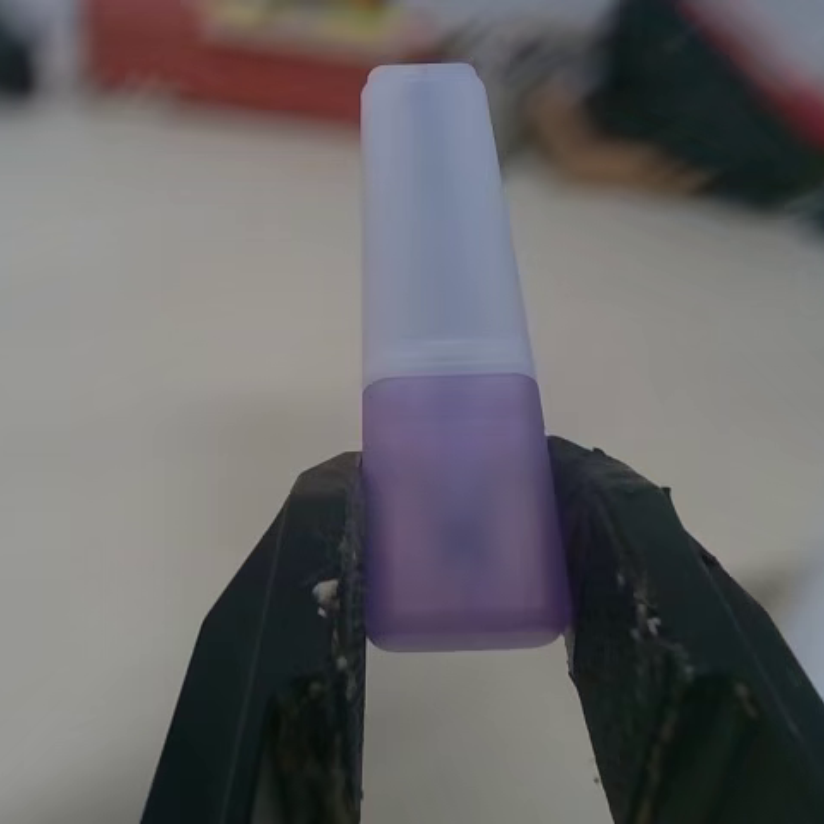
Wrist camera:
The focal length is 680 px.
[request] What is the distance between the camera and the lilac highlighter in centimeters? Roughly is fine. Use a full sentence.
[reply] Seen from the camera, the lilac highlighter lies at a depth of 8 centimeters.
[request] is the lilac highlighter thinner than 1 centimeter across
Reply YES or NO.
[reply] NO
